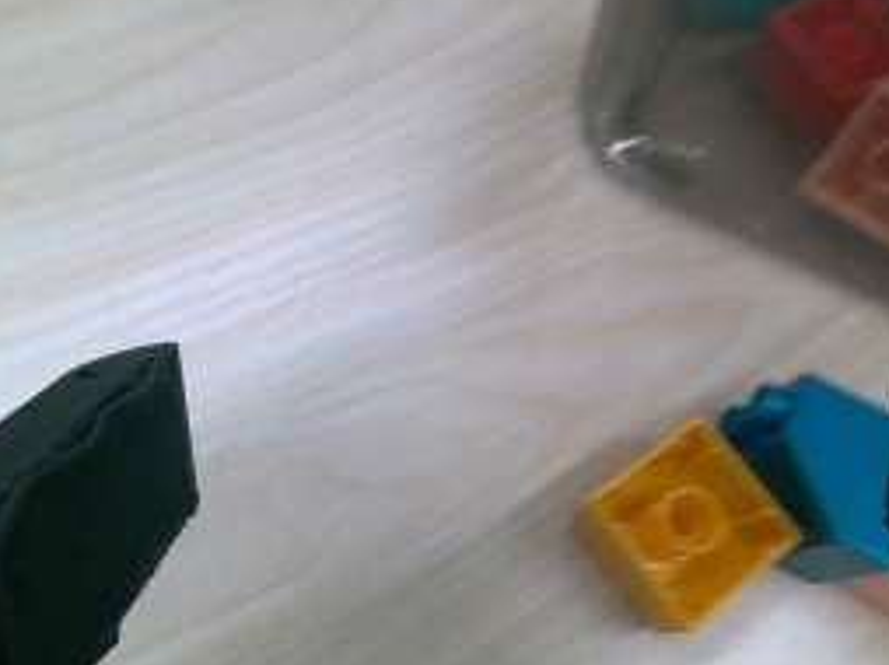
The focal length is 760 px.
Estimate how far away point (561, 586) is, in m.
0.167
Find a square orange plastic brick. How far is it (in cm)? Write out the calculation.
Position in the image: (684, 526)
Edge pixels: (619, 582), (751, 472)
Size in pixels = √((751 − 619)² + (582 − 472)²) = 172 px
True size ≈ 3.6 cm
Depth = focal length × true size / size in pixels = 760 × 3.6 / 172 = 15.9 cm
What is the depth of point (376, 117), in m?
0.211
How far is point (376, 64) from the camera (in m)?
0.218
